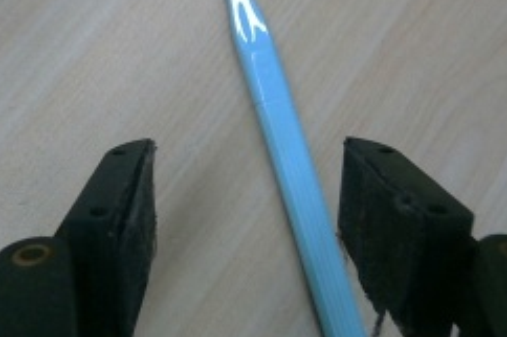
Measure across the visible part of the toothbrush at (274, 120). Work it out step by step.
True size ~ 1.2 cm
Opposite edges: (262, 125), (296, 114)
Size in the image = sqrt((296 - 262)**2 + (125 - 114)**2) = 36 px
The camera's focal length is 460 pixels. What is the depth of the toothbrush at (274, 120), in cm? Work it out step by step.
Depth = focal length * true size / size in the image = 460 * 1.2 / 36 = 15.3 cm
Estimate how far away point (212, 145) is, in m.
0.15
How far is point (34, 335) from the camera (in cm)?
5.3
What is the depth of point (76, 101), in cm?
15.1
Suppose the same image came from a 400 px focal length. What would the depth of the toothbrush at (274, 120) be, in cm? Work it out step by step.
Depth = focal length * true size / size in the image = 400 * 1.2 / 36 = 13.3 cm
